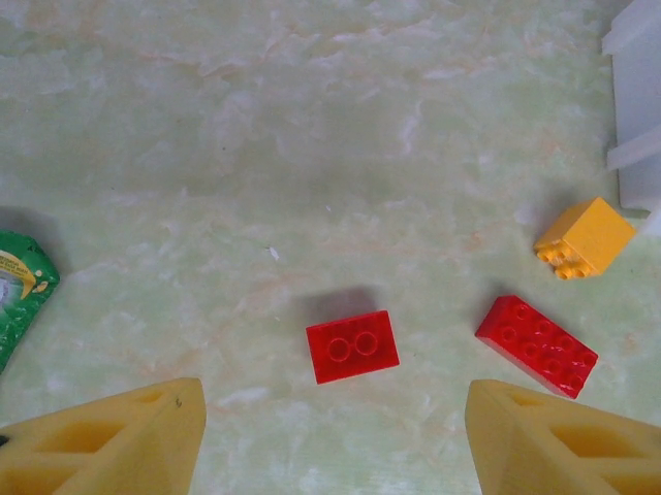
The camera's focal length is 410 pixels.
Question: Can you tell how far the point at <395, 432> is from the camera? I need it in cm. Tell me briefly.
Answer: Estimated at 24.4 centimetres.

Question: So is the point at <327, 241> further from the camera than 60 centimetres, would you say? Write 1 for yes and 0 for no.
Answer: 0

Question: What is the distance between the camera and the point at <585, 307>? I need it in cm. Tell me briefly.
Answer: 26.7 centimetres, roughly.

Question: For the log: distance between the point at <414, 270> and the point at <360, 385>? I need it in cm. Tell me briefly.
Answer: Looks like 7.9 centimetres.

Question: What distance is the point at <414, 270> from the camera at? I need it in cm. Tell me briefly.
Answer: Close to 26.2 centimetres.

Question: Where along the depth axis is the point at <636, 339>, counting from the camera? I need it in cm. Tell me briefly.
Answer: Roughly 26.6 centimetres.

